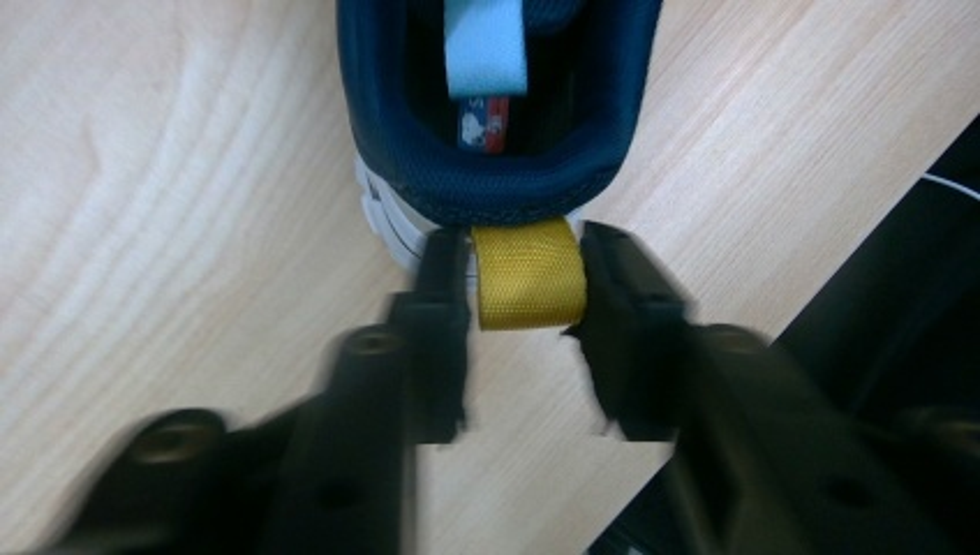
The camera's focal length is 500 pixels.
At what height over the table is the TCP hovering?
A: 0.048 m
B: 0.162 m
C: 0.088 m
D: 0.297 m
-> C
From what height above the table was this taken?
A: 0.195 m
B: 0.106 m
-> A
